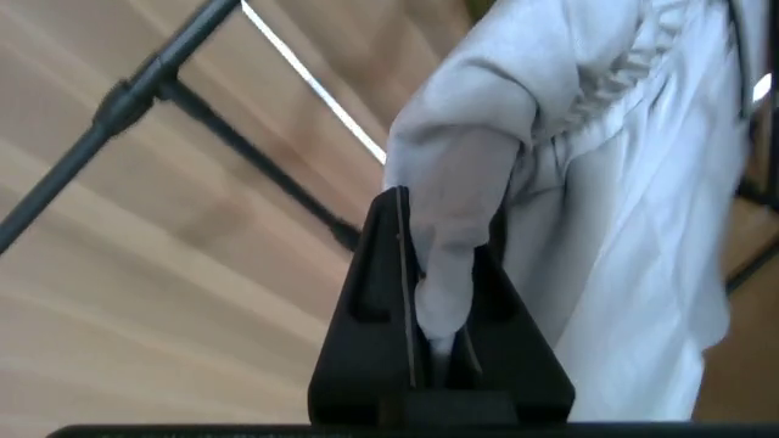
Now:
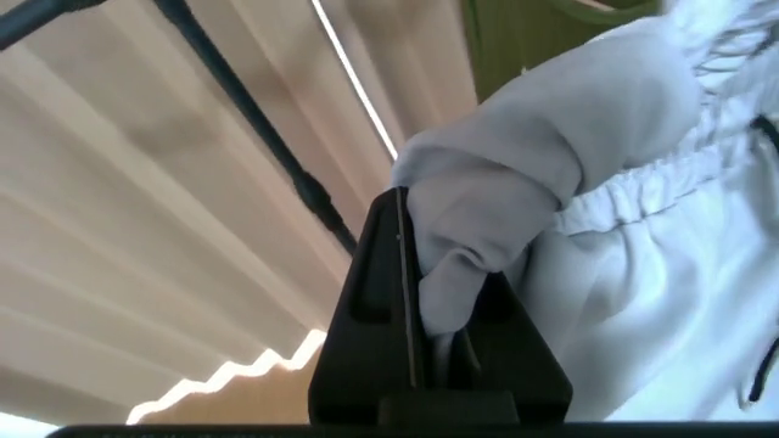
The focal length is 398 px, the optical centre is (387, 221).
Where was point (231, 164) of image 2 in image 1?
[267, 236]
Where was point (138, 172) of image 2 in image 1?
[186, 266]
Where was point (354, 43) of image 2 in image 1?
[347, 96]
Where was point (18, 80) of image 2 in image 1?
[75, 214]
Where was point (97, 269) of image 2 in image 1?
[169, 368]
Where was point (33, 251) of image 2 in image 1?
[110, 366]
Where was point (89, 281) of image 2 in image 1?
[164, 382]
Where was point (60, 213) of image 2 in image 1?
[127, 324]
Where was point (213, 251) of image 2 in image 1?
[269, 322]
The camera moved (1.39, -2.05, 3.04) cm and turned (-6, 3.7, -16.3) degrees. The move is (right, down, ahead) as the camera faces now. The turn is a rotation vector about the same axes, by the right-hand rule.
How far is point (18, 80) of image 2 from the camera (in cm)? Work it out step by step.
Match in image 1: (75, 214)
Lens distortion: small
Without the rotation = (75, 214) rotated by (6, -3.7, 16.3) degrees = (47, 73)
Disparity in x = 47 − 18 = 29 px
Pixels from centre = 47 − 387 = -340 px
Depth = (focal length × move right − pixels from centre × move ahead) ÷ disparity = (398 × 1.39 − (-340) × 3.04) ÷ 29 = (553.22 − (-1033.6)) ÷ 29 = 1586.82 ÷ 29 = 54.7 cm
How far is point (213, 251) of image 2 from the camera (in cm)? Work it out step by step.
Match in image 1: (269, 322)
Lens distortion: small
Without the rotation = (269, 322) rotated by (6, -3.7, 16.3) degrees = (225, 240)
Disparity in x = 225 − 213 = 12 px
Pixels from centre = 225 − 387 = -162 px
Depth = (focal length × move right − pixels from centre × move ahead) ÷ disparity = (398 × 1.39 − (-162) × 3.04) ÷ 12 = (553.22 − (-492.48)) ÷ 12 = 1045.7 ÷ 12 = 87.1 cm
